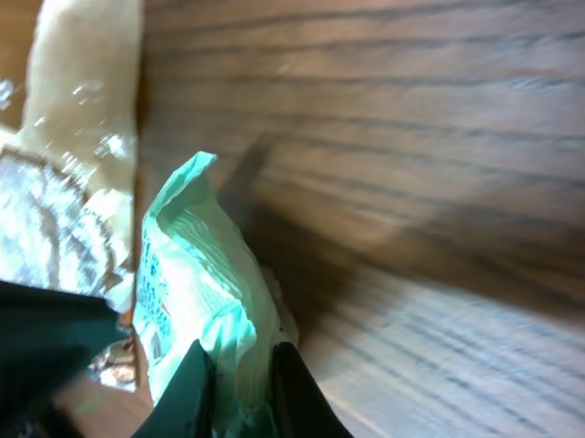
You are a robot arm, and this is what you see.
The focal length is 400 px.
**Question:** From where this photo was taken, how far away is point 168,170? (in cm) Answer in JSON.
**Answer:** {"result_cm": 14.5}

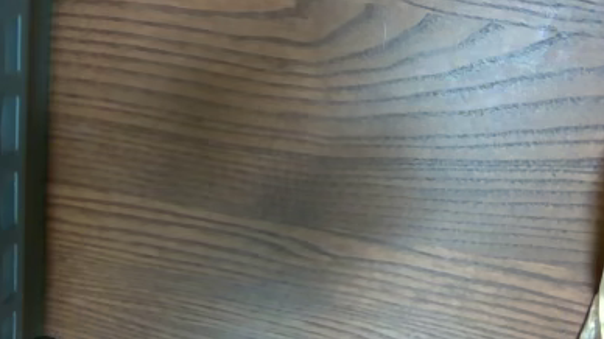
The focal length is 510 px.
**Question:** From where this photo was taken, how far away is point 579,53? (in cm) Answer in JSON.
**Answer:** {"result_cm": 25.2}

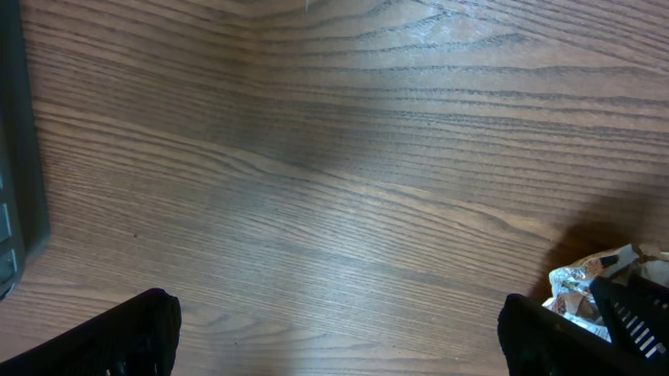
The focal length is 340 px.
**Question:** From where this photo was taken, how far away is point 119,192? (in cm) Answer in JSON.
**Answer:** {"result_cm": 26.7}

